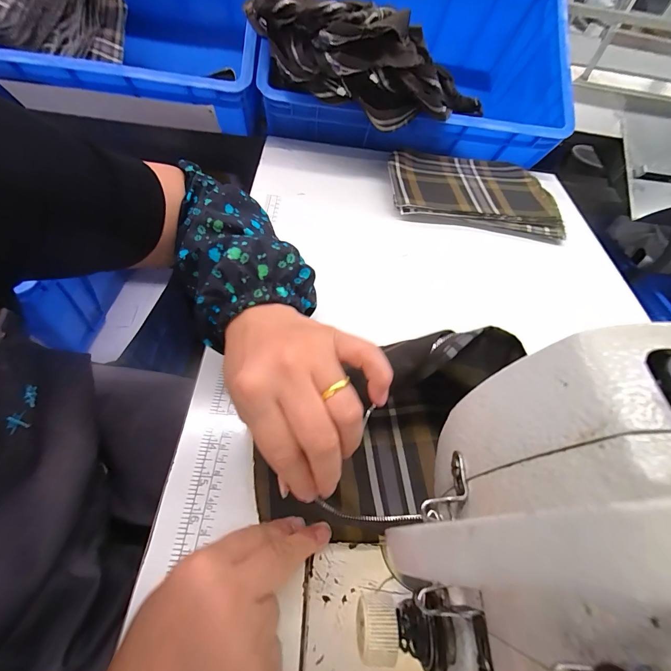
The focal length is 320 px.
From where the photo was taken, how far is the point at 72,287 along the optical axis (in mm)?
582

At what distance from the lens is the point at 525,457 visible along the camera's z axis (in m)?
0.09

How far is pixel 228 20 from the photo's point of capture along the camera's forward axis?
2.100 feet

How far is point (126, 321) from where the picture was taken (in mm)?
707

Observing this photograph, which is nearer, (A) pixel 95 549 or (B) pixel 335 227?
(A) pixel 95 549

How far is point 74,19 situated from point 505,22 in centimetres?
79.3

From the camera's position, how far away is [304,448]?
173 mm

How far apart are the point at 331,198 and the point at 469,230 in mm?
215

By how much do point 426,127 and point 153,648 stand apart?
652 millimetres

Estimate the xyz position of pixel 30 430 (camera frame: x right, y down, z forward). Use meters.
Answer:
(-0.246, 0.077, 0.255)

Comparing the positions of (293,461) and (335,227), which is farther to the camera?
(335,227)

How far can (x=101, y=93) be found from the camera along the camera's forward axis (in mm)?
472

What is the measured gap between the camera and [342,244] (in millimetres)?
511

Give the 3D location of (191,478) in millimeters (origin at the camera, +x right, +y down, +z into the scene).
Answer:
(-113, 112, 248)

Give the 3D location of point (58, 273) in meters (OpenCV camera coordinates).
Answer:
(-0.250, -0.056, 0.285)

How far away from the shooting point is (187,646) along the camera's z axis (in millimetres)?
141

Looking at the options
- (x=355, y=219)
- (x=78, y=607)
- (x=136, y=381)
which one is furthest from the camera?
(x=355, y=219)

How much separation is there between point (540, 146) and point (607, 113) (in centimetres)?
44.9

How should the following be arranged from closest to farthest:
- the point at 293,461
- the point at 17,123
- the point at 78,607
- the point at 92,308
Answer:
the point at 293,461 < the point at 17,123 < the point at 78,607 < the point at 92,308

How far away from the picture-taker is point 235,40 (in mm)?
665

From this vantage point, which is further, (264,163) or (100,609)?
(264,163)

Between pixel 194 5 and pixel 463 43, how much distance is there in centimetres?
56.2

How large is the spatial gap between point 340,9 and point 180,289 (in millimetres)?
682
